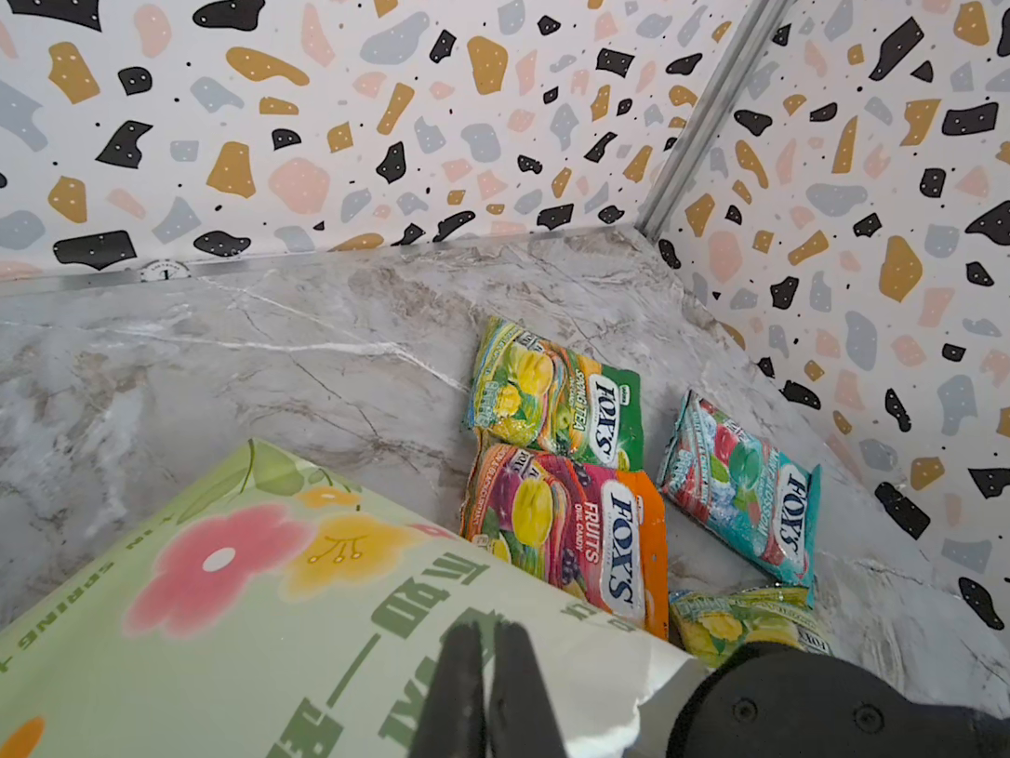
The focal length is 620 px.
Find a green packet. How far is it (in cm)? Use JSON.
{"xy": [553, 403], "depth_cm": 53.0}
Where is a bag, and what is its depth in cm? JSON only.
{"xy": [566, 519], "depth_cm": 45.4}
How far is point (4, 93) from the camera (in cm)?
41.1
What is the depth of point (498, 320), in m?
0.59
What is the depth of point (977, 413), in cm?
60.5
